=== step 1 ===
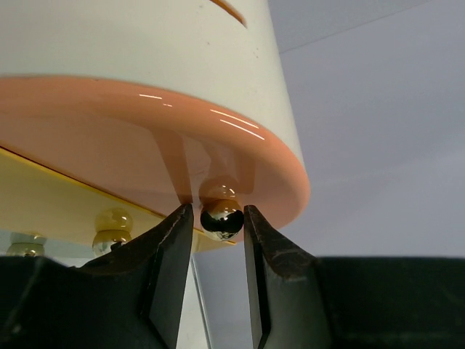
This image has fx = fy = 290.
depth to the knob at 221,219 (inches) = 6
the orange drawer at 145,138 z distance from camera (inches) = 4
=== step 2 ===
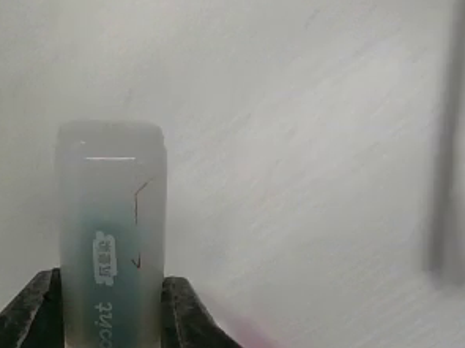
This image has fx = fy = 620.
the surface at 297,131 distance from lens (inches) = 8
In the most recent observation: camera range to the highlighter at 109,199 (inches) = 5
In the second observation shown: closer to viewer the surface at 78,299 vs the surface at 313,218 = surface at 78,299
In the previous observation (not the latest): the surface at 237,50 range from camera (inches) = 5
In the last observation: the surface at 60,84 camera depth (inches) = 8
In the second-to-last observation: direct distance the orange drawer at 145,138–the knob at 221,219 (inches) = 2
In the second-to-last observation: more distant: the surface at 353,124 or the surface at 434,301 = surface at 353,124
